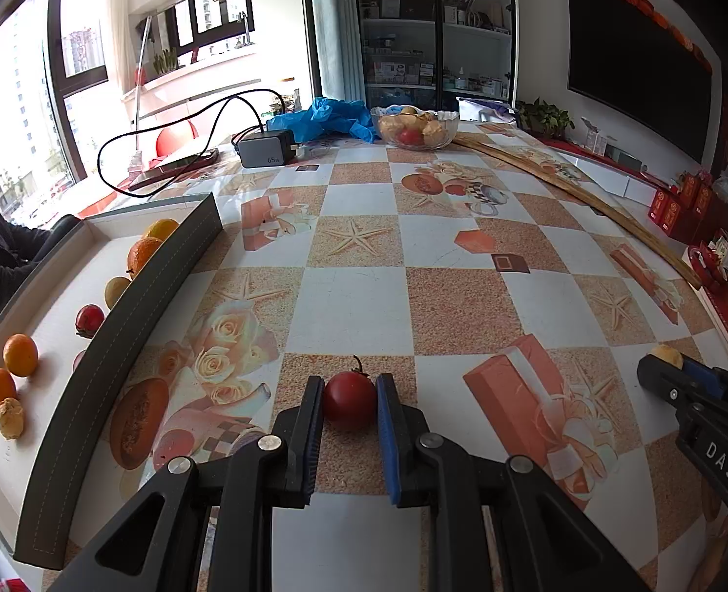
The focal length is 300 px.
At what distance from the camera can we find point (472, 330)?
0.15 meters

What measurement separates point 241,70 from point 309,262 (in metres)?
1.70

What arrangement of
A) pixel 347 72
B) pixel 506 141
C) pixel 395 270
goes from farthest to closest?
pixel 347 72
pixel 506 141
pixel 395 270

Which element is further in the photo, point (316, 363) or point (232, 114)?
point (232, 114)

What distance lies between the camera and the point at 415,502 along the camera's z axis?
0.06 meters

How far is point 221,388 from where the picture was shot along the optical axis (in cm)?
12.5

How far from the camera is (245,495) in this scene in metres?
0.05

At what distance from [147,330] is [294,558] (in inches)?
5.84

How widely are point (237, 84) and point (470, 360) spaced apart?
1.81 metres

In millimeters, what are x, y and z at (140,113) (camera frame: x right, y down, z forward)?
(-1441, -1241, 1285)

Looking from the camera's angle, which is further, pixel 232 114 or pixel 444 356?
pixel 232 114

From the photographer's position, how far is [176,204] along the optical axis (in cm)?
21.7

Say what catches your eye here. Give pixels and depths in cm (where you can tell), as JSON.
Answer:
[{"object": "dark stem", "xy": [360, 369]}, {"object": "charger brick", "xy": [266, 148], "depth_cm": 32.1}, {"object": "phone", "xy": [175, 167], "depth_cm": 37.9}, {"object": "knobbly tan fruit", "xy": [10, 418]}]

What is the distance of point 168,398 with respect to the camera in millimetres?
119

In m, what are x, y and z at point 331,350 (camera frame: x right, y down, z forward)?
(-0.015, 0.026, 0.141)

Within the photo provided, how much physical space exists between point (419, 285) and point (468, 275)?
3.4 cm

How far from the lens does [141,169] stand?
142.1 centimetres

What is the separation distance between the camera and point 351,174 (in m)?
0.30
